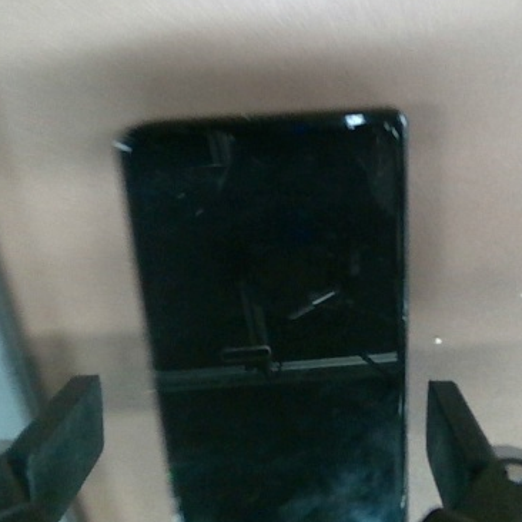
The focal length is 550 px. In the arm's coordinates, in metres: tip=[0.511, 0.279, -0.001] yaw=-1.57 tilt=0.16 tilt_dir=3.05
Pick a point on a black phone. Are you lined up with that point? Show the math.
Black phone: pixel (268, 318)
Going straight down, the gripper lands at: (271, 392)
Offset right in the picture ≈ 0.001 m
Offset up in the picture ≈ 0.029 m
Picture right, in the arm's axes = (cos(yaw), sin(yaw)) = (cos(-1.57), sin(-1.57)) = (0.001, -1.000)
Picture up, in the arm's axes = (-sin(yaw), cos(yaw)) = (1.000, 0.001)
Move = offset right × picture right + offset up × picture up = 0.001 × (0.001, -1.000) + 0.029 × (1.000, 0.001) = (0.029, -0.001) m
Goal = tip + move = (0.511, 0.279) + (0.029, -0.001) = (0.540, 0.278) m
Distance to move = √(0.029² + (-0.001)²) = 0.029 m
Lined up (within 0.02 m)? 0.029 ≥ 0.02, so no
